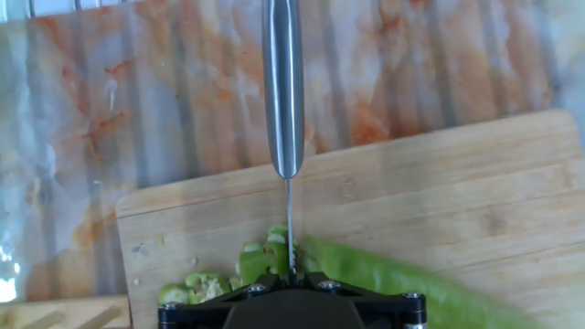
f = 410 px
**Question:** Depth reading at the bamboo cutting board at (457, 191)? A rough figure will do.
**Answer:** 29 centimetres

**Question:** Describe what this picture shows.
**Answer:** A gripper holds a metal-handled knife over a wooden cutting board with a partly sliced green pepper, on a counter with an orange and white marbled pattern.

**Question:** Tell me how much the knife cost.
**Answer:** I can't tell what the knife cost from a photo.

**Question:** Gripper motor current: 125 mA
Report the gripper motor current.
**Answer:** The gripper motor current is 125 mA.

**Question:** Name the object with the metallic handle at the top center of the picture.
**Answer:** A knife

